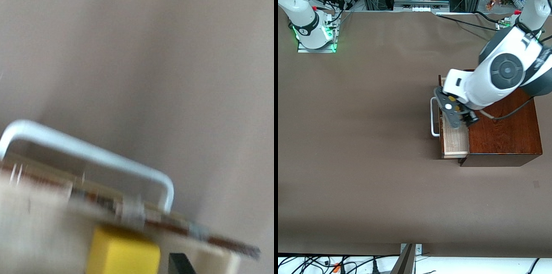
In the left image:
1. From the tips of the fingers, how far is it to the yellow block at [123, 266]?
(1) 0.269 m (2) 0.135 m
(2)
